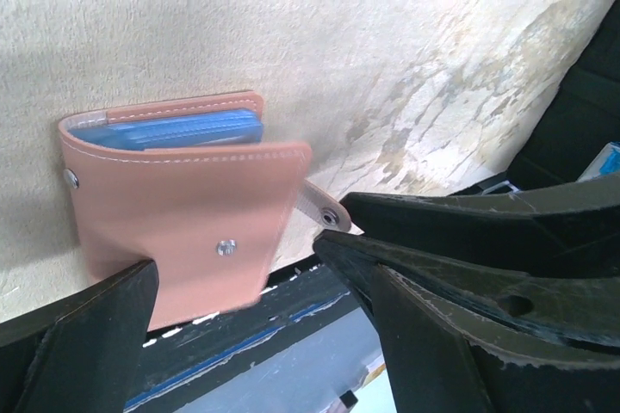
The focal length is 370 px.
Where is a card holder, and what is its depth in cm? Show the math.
Location: (186, 206)
Endpoints: (77, 230), (304, 177)
Size in pixels = sqrt((304 - 77)^2 + (230 - 177)^2) = 233 px
Physical size ≈ 8.4 cm
Depth = focal length * physical size / size in pixels = 370 * 8.4 / 233 = 13.3 cm
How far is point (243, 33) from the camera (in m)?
0.127
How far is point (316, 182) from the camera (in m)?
0.213
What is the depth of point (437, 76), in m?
0.215
